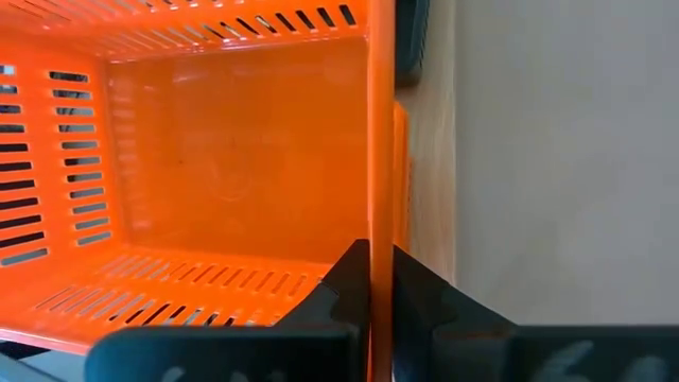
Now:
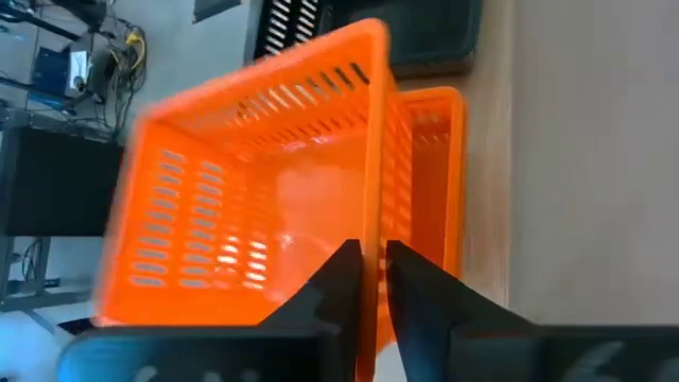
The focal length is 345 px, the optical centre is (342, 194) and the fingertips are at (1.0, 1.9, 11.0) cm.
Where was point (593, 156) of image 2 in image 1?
[530, 159]
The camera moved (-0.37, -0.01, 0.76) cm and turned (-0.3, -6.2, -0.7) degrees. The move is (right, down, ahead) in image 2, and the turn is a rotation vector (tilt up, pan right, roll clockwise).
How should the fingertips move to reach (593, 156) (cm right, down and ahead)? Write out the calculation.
Same point in image 1: (530, 159)
Lens distortion: small, but the shift is too small to rely on once the turn is undone
Depth ≈ 21.1 cm
Right of the camera ≈ 15.6 cm
Down from the camera ≈ -2.3 cm
Offset = (right, down, depth) - fingertips = (15.6, -2.3, 21.1) - (1.0, 1.9, 11.0) = (14.6, -4.2, 10.1) cm
If I closed now, would that point be between the fingertips? no
